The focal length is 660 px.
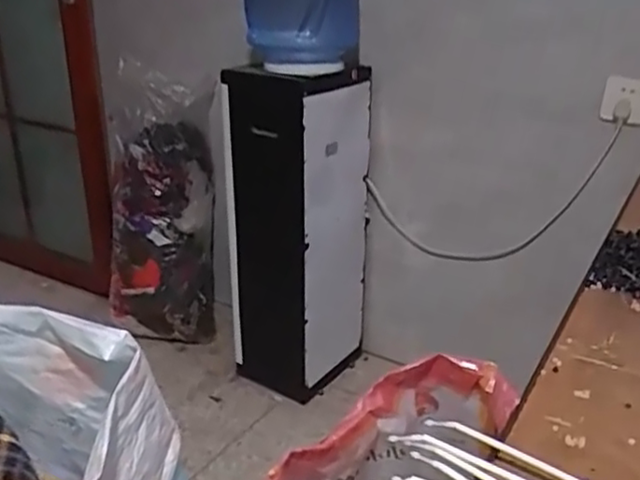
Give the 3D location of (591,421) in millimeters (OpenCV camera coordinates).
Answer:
(255, 171, 601)

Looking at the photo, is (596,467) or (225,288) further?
(225,288)

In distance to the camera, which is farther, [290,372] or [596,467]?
[290,372]

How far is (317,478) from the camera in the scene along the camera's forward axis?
0.73 m

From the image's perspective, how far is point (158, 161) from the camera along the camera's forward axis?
1.69 metres

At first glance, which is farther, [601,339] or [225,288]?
[225,288]

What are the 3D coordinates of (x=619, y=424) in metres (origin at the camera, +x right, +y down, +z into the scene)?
(0.279, 0.172, 0.595)

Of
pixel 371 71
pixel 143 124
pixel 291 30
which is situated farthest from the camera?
pixel 143 124

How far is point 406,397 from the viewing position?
81.6 cm

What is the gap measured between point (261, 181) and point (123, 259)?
562mm

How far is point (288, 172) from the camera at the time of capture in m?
1.37

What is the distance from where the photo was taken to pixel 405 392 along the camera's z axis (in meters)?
0.81

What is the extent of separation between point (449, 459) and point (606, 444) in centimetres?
16.1

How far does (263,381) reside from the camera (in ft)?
5.60

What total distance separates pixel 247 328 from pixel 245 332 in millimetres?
15

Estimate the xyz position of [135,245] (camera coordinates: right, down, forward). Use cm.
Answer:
(-47.6, 1.3, 173.7)

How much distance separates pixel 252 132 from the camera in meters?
1.35

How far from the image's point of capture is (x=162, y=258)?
175.4 cm

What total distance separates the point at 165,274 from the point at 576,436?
1342 millimetres

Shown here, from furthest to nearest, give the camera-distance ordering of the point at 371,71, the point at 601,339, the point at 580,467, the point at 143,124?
the point at 143,124, the point at 371,71, the point at 601,339, the point at 580,467

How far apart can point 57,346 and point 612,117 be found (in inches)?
45.47

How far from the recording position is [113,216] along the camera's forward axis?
1759 mm

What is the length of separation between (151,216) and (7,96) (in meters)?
0.59
